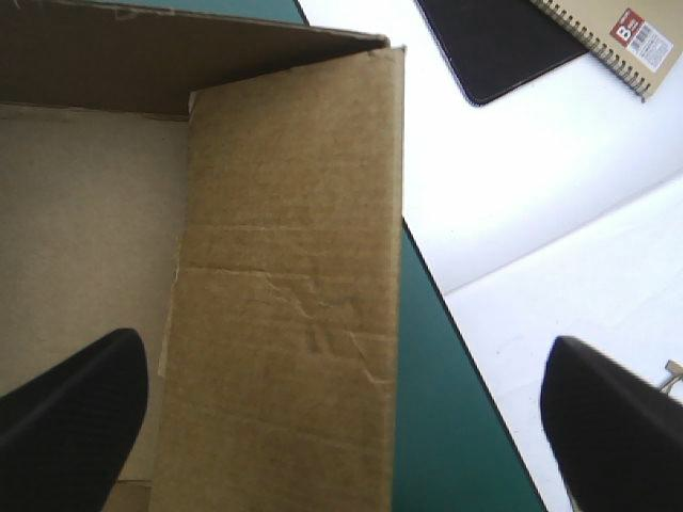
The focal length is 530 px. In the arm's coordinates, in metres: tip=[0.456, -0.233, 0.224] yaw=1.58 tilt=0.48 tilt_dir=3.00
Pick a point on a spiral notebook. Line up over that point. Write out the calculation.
Spiral notebook: at (608, 36)
Where the gripper would land: (311, 314)
Offset right in the image ≈ 0.239 m
Offset up in the image ≈ 0.231 m
Image right, in the arm's axes = (cos(yaw), sin(yaw)) = (cos(1.58), sin(1.58)) = (-0.009, 1.000)
Image up, in the arm's axes = (-sin(yaw), cos(yaw)) = (-1.000, -0.009)
Move = offset right × image right + offset up × image up = 0.239 × (-0.009, 1.000) + 0.231 × (-1.000, -0.009) = (-0.233, 0.237) m
Target = tip + move = (0.456, -0.233) + (-0.233, 0.237) = (0.223, 0.004) m
Distance to move = √((-0.233)² + 0.237²) = 0.332 m
Already lined up (within 0.02 m)? 0.332 ≥ 0.02, so no
